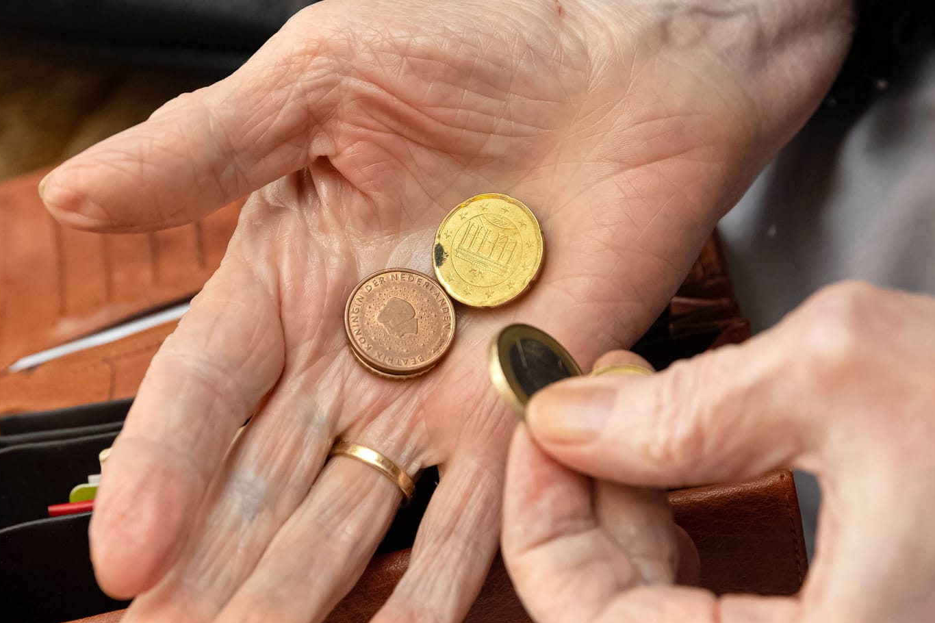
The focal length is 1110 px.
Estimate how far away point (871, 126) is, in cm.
27.4
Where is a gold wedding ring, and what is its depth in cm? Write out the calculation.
Pixel: (377, 465)
Opposite edges: (336, 439), (412, 487)
Apparent span = √((412 − 336)² + (487 − 439)²) = 90 px
Physical span ≈ 1.7 cm
Depth = focal length × physical span ÷ apparent span = 1110 × 1.7 ÷ 90 = 21.0 cm
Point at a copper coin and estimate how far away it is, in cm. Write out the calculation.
Pixel: (399, 322)
Opposite edges: (349, 295), (447, 350)
Apparent span = √((447 − 349)² + (350 − 295)²) = 112 px
Physical span ≈ 2.3 cm
Depth = focal length × physical span ÷ apparent span = 1110 × 2.3 ÷ 112 = 22.8 cm
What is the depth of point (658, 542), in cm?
18.0
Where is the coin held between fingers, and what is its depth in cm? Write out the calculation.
Pixel: (526, 365)
Opposite edges: (491, 378), (567, 350)
Apparent span = √((567 − 491)² + (378 − 350)²) = 81 px
Physical span ≈ 1.3 cm
Depth = focal length × physical span ÷ apparent span = 1110 × 1.3 ÷ 81 = 17.8 cm
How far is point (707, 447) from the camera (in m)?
0.164
